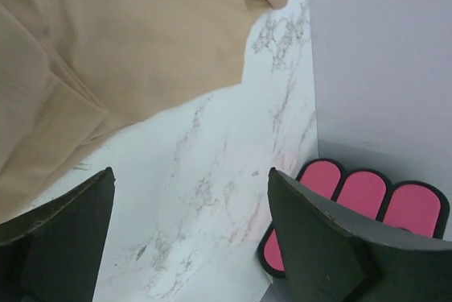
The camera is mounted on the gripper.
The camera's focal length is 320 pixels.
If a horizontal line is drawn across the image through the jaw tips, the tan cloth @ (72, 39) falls above it.
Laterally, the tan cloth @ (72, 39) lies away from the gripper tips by 6 cm to the left.
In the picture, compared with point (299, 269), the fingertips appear higher.
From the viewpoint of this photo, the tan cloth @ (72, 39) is 17 cm away.
